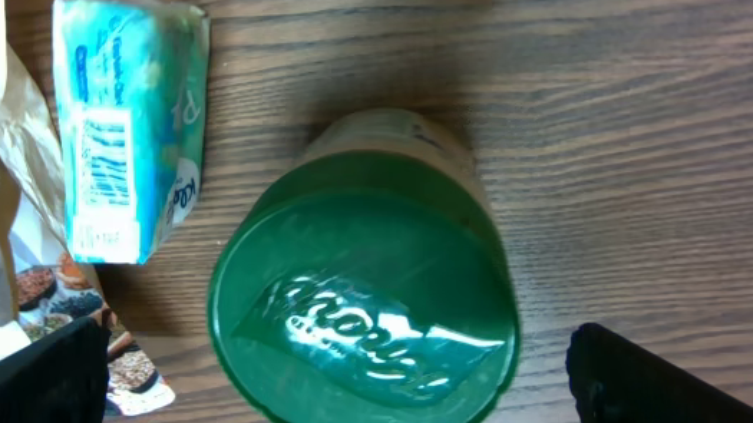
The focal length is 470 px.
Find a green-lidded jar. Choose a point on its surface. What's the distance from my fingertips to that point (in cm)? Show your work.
Where the fingertips would meet: at (349, 344), depth ~ 9.5 cm
Green-lidded jar: at (365, 321), depth ~ 9.3 cm
Ahead = object depth - fingertip depth = 9.3 - 9.5 = -0.2 cm
Right of the fingertips ~ 0.3 cm
Down from the fingertips ~ -0.5 cm
Distance = sqrt(ahead**2 + right**2 + down**2) = sqrt((-0.2)**2 + 0.3**2 + (-0.5)**2) = 0.6 cm
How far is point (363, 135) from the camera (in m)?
0.122
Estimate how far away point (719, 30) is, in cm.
14.2
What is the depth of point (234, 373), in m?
0.101
